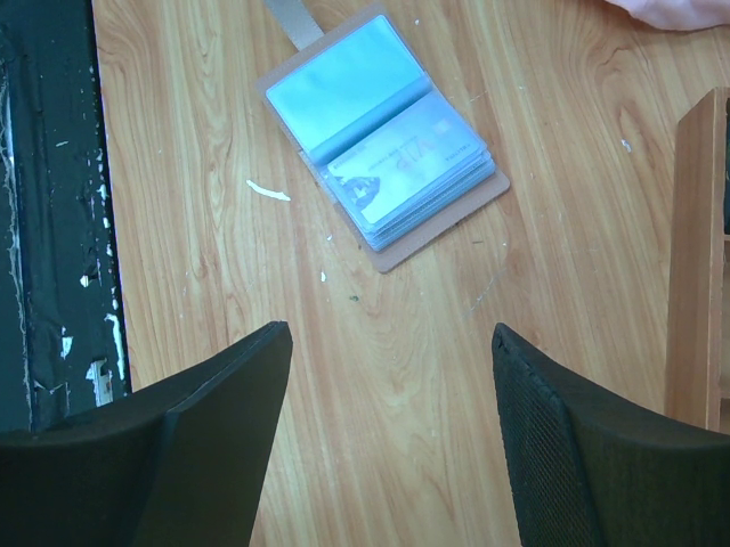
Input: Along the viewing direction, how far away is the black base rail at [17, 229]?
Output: About 358 mm.
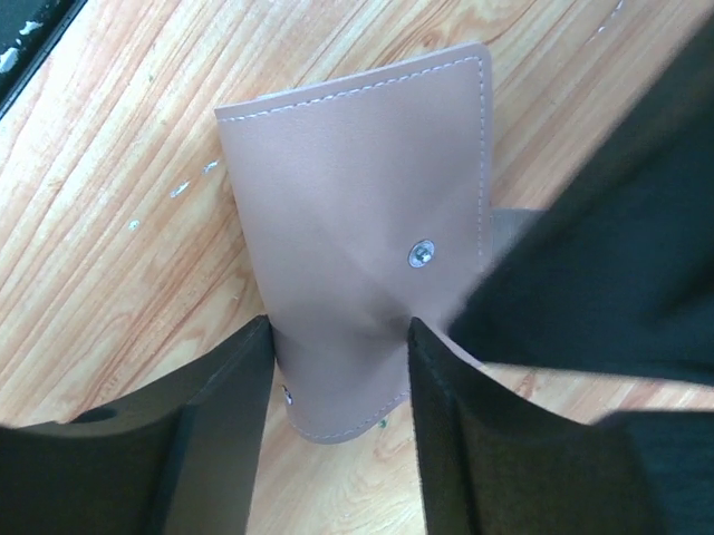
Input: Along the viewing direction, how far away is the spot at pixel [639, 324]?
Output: About 81 mm.
